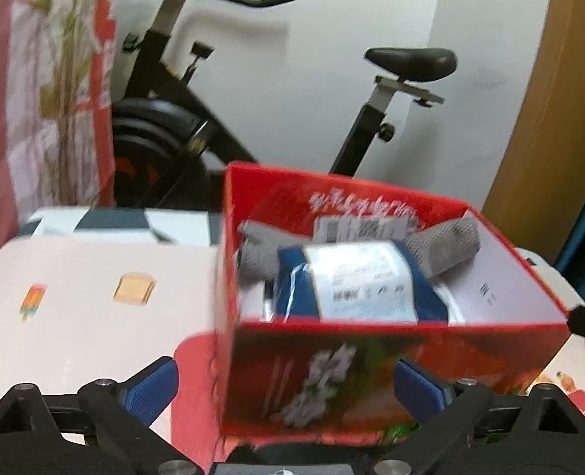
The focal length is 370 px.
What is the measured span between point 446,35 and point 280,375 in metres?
1.177

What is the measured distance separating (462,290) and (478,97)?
68.1 cm

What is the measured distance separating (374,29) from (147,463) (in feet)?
4.144

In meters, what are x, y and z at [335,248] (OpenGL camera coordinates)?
(0.039, -0.010, -0.331)

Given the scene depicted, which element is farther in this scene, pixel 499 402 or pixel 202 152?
pixel 202 152

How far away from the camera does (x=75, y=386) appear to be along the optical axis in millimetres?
245

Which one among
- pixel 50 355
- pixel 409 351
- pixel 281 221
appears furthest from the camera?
pixel 281 221

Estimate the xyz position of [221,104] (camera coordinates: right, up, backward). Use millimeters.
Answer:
(-223, 427, -1103)

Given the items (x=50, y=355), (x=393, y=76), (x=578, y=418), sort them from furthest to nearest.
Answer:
(x=393, y=76)
(x=50, y=355)
(x=578, y=418)

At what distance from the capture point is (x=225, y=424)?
23.2 cm

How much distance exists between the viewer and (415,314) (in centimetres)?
31.2

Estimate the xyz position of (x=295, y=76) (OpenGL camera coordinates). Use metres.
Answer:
(0.010, 0.518, -1.092)

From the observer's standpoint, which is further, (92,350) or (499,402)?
(92,350)

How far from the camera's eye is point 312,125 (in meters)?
1.182

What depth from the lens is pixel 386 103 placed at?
905 mm

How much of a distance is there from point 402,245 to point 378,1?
3.367 ft

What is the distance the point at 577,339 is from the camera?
44.1 cm

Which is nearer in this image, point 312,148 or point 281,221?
point 281,221

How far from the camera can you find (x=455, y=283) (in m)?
0.421

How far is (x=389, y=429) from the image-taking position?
271 mm

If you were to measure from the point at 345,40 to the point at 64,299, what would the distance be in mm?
1087

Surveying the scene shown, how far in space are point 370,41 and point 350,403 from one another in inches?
45.03

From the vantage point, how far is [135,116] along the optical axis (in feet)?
2.626
